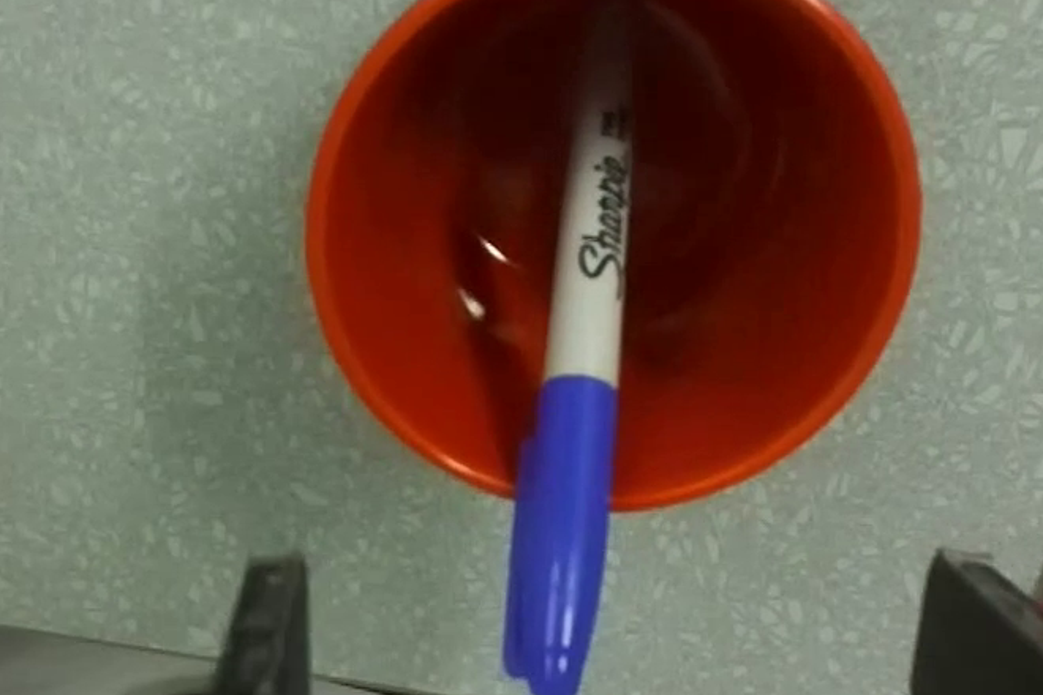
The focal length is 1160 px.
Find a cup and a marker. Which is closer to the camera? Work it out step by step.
Cup: pixel (776, 171), depth ≈ 20.6 cm
Marker: pixel (564, 455), depth ≈ 18.0 cm
Comparison: 18.0 < 20.6
Closer to the camera: marker
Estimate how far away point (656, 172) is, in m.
0.230
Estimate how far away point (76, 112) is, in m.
0.263
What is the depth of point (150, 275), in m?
0.280
